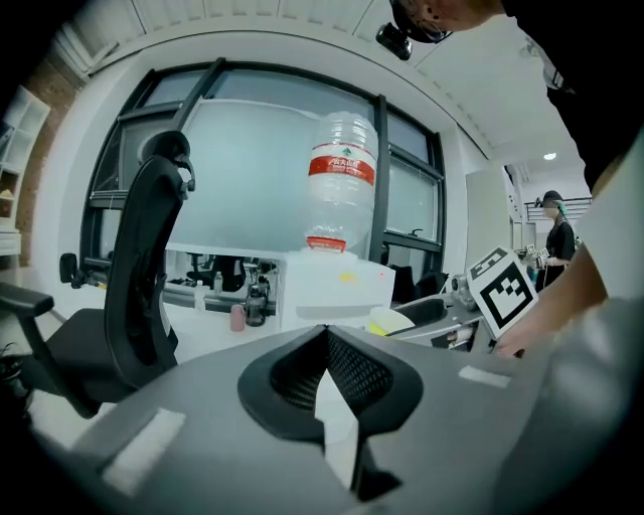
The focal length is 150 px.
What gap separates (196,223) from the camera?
0.804 metres

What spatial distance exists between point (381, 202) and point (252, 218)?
94.9cm

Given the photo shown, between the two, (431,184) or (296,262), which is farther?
(431,184)

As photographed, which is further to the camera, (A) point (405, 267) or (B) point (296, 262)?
(A) point (405, 267)

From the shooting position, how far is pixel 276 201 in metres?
0.950

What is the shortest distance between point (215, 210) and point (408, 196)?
62.05 inches

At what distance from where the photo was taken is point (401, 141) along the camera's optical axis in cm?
126.6

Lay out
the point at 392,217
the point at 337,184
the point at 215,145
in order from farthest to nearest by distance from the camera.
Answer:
the point at 392,217 → the point at 215,145 → the point at 337,184

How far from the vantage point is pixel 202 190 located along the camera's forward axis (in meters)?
0.796

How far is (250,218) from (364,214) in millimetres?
786

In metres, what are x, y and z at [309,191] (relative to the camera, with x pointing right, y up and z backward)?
(-0.039, 0.174, -0.388)

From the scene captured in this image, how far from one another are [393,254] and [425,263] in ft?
1.642

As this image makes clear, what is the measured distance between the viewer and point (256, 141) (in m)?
0.868

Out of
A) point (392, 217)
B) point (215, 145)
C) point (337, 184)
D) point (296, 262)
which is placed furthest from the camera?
point (392, 217)

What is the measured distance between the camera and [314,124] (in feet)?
3.210

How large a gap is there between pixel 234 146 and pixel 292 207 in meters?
0.613

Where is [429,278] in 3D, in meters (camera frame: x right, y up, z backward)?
(0.857, -0.178, -1.093)

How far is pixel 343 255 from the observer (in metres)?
0.391

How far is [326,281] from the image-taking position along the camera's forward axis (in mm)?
316

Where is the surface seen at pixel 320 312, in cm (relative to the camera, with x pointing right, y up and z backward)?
(-0.8, -12.8, -33.4)

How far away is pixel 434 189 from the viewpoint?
1.412 m

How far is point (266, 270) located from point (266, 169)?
27.02 inches

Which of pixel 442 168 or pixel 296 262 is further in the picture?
pixel 442 168
